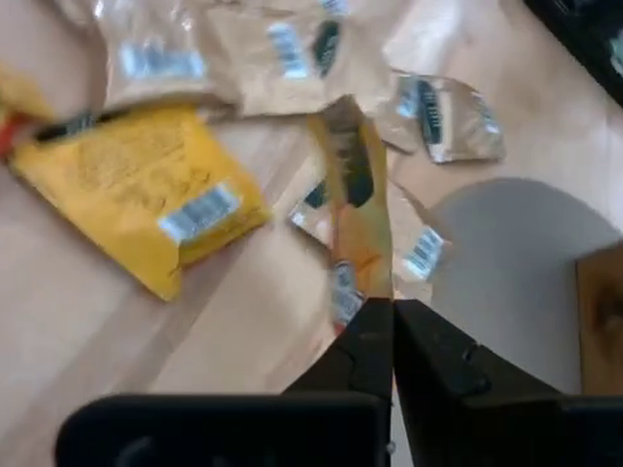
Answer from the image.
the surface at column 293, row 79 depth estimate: 205 millimeters
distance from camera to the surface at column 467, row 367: 64 millimeters
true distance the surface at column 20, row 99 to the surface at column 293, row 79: 110 millimeters
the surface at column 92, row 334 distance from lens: 139 millimeters
